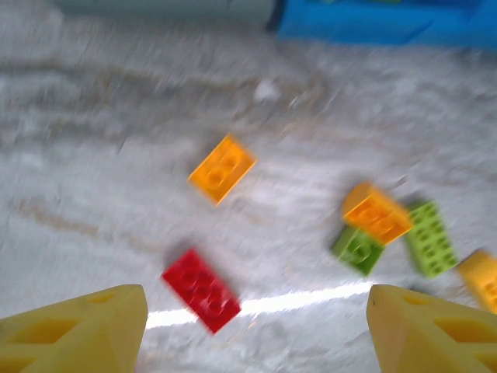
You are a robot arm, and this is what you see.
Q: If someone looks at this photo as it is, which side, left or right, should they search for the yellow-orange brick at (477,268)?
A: right
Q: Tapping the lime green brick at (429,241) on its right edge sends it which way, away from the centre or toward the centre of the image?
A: toward the centre
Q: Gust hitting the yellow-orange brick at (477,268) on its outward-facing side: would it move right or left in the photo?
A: left
